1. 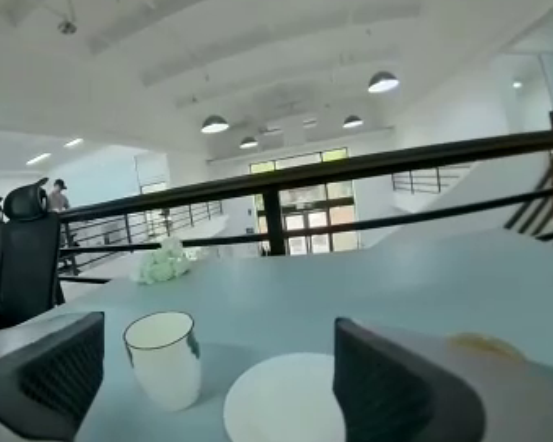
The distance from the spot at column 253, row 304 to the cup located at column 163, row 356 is 28.8 centimetres.
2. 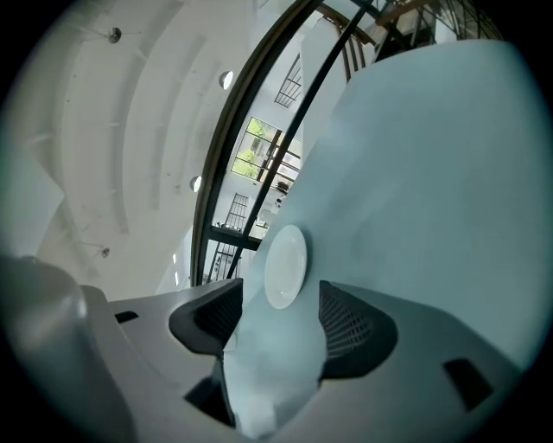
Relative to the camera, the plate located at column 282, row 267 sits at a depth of 25.4 centimetres.
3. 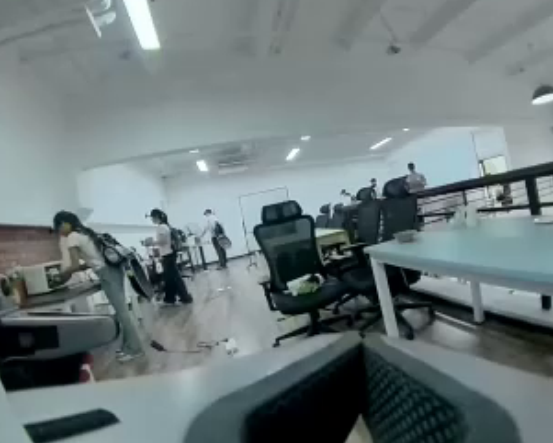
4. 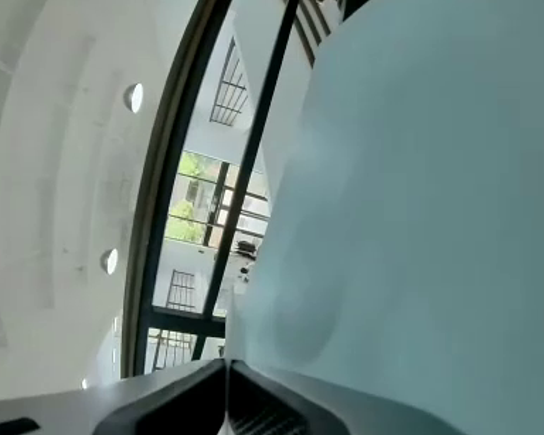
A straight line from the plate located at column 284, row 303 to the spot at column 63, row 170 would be 476.9 centimetres long.
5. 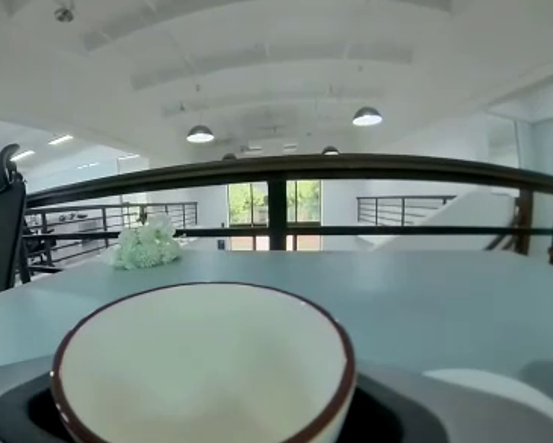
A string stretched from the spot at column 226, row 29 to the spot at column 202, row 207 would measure 560.6 centimetres.
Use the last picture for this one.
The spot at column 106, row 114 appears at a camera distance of 320.6 centimetres.
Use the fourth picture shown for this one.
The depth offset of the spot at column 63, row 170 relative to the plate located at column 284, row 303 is 260.9 centimetres.
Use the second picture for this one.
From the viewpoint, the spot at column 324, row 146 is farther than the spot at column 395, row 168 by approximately 15.1 centimetres.
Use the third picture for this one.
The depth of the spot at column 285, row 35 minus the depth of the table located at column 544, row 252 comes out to 279.2 centimetres.
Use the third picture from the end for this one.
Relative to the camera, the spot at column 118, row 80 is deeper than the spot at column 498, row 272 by 298.3 centimetres.
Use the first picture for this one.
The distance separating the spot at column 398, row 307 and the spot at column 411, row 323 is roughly 5.2 centimetres.
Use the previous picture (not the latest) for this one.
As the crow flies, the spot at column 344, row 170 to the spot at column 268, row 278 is 20.7 centimetres.
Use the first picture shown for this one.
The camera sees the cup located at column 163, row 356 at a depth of 19.8 centimetres.
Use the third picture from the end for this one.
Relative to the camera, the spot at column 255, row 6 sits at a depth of 286.3 centimetres.
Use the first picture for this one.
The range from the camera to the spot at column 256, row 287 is 55.3 centimetres.
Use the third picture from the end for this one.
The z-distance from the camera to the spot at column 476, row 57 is 392.3 centimetres.
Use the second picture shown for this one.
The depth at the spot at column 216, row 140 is 35.7 centimetres.
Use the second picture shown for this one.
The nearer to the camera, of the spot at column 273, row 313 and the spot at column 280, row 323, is the spot at column 280, row 323.
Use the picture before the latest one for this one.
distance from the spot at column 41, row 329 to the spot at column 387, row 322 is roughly 516.2 centimetres
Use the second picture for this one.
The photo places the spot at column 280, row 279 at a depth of 24.1 centimetres.
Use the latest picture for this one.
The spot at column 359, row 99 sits 524.8 centimetres from the camera.
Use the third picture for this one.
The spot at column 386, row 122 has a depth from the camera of 413.8 centimetres.
